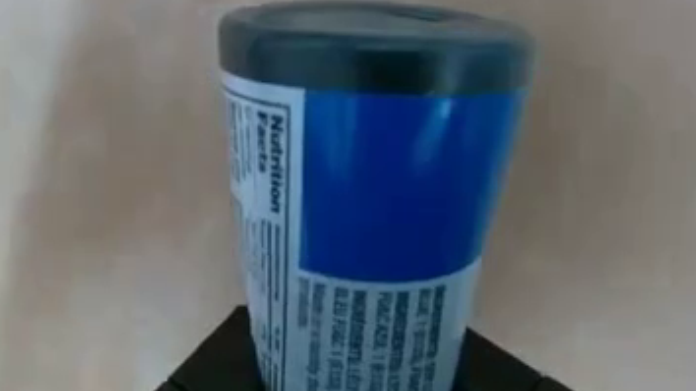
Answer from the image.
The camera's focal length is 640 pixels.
Measured from the camera, pixel (205,323) is 11.4 cm away.
Measured point to point, pixel (533,374) and pixel (205,323) are 6.0 cm apart.
The camera's distance to pixel (187,348) comes out to 11.5 cm.
In camera coordinates, pixel (533,374) has a depth of 7.7 cm.
The actual distance between pixel (270,101) and pixel (187,348) is close to 7.0 cm.
Relative to the camera, pixel (154,185) sits at a depth of 10.5 cm.
In this image, the depth of pixel (87,4) is roughly 9.5 cm.
